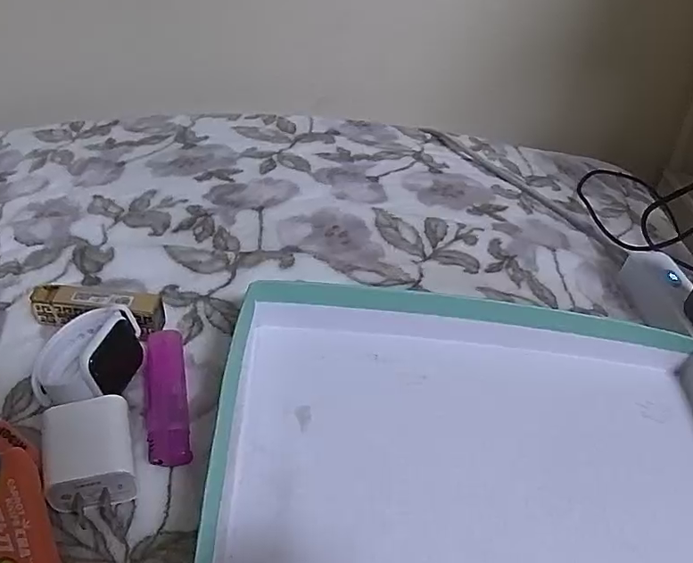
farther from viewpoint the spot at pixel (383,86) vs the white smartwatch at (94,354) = spot at pixel (383,86)
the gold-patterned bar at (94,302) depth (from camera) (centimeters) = 28.5
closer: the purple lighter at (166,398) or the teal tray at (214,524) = teal tray
